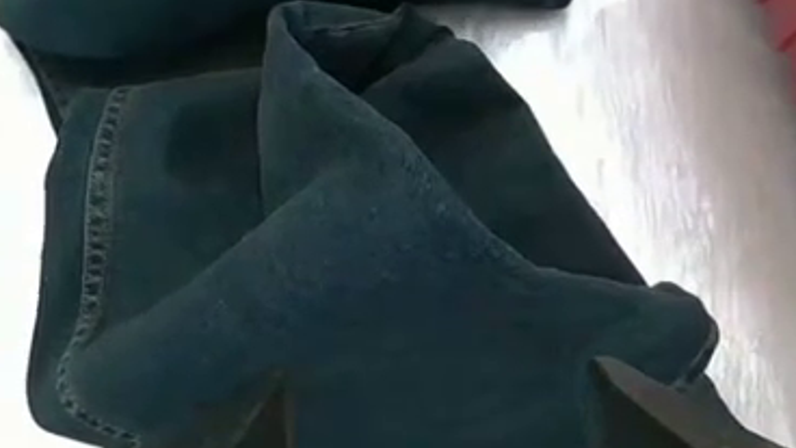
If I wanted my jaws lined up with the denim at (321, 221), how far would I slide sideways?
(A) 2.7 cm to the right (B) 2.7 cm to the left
B
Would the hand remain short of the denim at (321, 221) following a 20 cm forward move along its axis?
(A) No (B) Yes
A
